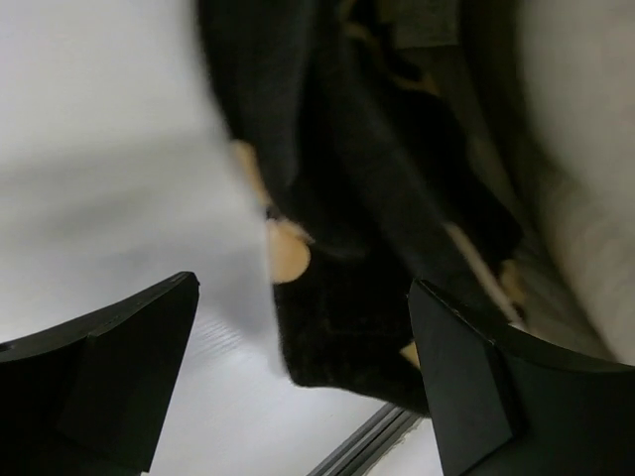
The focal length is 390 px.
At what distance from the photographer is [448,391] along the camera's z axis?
102 mm

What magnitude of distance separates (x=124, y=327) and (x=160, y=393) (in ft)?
0.11

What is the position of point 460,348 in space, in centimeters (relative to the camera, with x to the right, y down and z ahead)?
(3.5, 2.6, 9.5)

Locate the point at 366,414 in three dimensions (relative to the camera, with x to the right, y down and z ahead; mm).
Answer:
(48, 166, 370)

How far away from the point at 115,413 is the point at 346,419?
0.981 ft

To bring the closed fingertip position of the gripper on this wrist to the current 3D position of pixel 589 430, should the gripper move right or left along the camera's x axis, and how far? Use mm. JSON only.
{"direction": "right", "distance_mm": 45}

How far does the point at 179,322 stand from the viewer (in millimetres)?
132

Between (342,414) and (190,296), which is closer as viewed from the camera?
(190,296)

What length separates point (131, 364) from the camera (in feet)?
0.32

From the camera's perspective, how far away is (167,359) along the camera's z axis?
12.1 cm

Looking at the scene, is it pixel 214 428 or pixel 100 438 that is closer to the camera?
pixel 100 438

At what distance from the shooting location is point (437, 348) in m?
0.11

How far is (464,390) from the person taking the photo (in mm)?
92

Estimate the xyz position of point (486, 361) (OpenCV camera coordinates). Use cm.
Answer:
(3.6, 2.5, 8.0)

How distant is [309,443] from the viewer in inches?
12.78

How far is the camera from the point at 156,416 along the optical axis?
114mm

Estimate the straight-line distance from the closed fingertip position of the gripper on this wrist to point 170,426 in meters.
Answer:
0.16

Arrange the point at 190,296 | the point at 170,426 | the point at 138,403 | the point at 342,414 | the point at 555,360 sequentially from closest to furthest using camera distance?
the point at 555,360 < the point at 138,403 < the point at 190,296 < the point at 170,426 < the point at 342,414

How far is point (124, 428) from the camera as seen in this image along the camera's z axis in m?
0.10

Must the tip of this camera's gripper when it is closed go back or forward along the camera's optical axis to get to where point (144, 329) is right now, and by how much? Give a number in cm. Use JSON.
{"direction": "back", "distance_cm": 4.4}

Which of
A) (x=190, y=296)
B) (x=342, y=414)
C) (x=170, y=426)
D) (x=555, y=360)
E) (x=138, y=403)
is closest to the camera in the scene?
(x=555, y=360)

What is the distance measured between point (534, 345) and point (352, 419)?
312 mm

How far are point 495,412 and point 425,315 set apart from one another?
0.05 m

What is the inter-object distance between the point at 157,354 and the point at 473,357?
8.8cm

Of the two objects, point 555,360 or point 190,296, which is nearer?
point 555,360

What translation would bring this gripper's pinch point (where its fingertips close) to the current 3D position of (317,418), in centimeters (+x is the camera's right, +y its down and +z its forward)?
(0.6, 13.5, 17.9)
